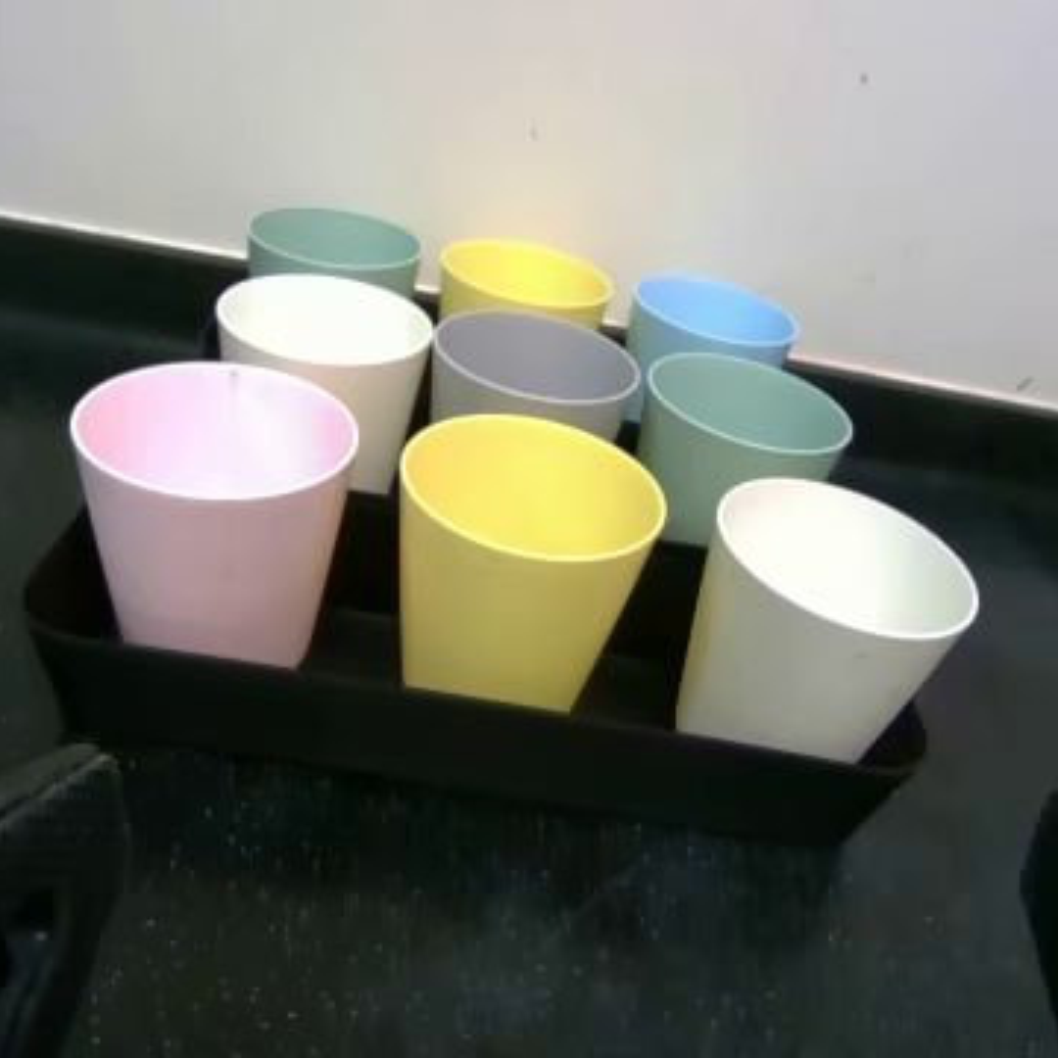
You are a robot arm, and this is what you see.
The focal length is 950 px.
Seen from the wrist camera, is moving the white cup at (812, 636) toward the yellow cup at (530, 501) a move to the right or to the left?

left

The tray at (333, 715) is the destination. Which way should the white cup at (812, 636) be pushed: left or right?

left

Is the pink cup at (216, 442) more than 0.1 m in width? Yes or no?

no

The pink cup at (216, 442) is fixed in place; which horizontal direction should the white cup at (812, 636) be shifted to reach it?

left

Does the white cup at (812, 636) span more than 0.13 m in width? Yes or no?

no

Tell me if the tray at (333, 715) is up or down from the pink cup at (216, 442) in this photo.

down

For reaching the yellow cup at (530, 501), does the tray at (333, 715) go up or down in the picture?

up

